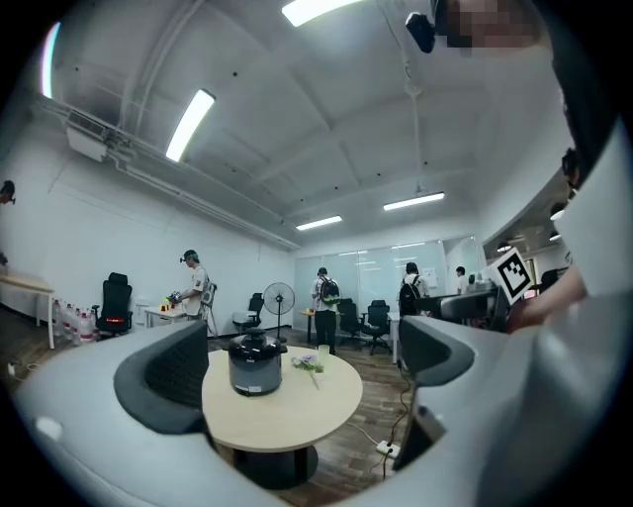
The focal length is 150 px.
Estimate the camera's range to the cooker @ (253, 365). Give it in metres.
Looks like 0.517 metres.

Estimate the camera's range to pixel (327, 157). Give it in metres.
Looks like 2.871 metres.

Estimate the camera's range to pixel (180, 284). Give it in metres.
Looks like 2.412 metres.

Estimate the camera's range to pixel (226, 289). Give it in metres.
Looks like 3.312 metres.

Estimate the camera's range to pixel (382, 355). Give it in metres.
Looks like 2.412 metres.

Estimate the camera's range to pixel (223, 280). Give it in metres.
Looks like 3.286 metres.

